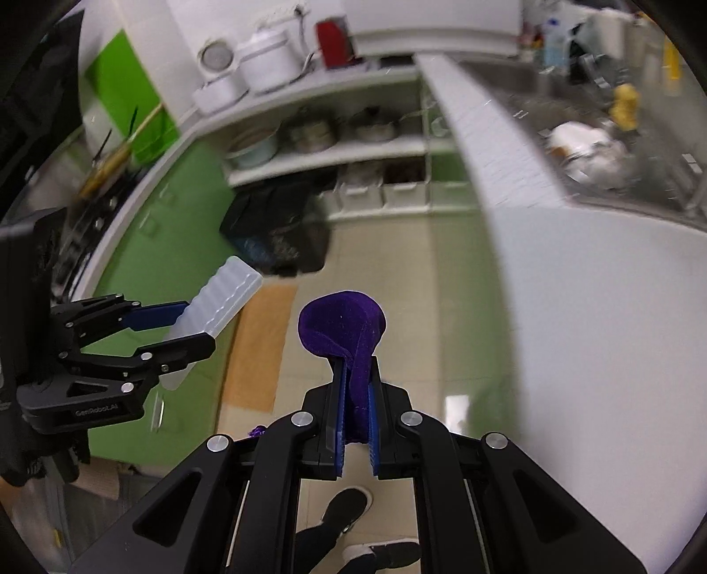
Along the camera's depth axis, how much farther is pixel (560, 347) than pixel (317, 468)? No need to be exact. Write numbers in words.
seven centimetres
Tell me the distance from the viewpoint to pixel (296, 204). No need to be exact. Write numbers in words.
one hundred one centimetres
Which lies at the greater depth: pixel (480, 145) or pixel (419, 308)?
pixel (419, 308)
